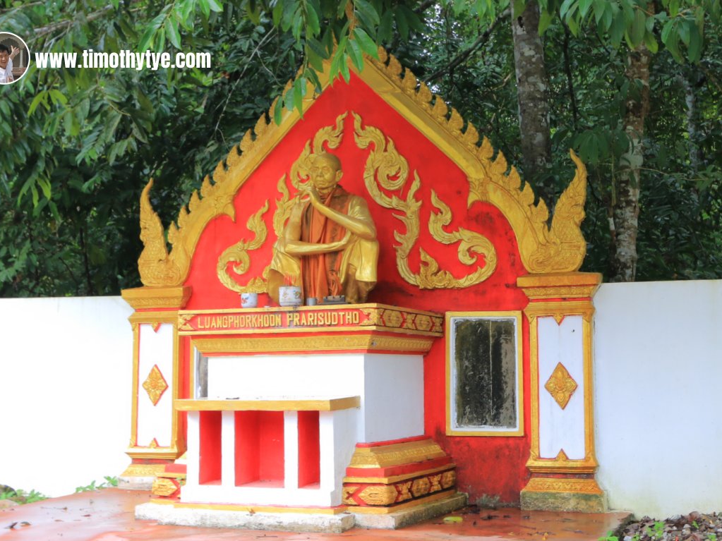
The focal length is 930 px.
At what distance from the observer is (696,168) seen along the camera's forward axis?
9820 mm

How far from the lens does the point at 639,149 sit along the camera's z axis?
7.90m

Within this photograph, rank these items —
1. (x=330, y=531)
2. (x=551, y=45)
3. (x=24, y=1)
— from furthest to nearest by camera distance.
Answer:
(x=551, y=45) → (x=24, y=1) → (x=330, y=531)

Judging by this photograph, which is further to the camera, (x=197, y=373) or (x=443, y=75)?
(x=443, y=75)

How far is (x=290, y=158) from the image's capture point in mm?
7778

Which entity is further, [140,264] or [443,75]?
[443,75]

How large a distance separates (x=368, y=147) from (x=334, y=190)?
697mm

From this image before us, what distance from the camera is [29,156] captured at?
8496 mm

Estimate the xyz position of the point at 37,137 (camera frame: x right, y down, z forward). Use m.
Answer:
(-2.74, -1.13, 7.83)

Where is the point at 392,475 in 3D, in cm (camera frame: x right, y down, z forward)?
(21, 136, 617)

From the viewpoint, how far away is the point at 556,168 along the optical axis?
8293mm

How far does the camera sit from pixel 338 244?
272 inches

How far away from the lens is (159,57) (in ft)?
23.6

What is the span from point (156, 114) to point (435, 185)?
328cm

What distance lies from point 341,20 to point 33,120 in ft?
8.97

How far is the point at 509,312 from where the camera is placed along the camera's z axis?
712 centimetres

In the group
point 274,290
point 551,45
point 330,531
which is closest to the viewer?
point 330,531

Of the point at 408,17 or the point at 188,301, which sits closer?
the point at 408,17

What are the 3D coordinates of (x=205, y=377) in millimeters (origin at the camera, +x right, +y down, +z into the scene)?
(-1311, 906, 7832)

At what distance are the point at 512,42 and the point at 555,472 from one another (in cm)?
545

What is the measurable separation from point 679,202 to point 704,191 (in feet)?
2.24

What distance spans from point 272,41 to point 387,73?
8.82 feet

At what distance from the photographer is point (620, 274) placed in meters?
8.07
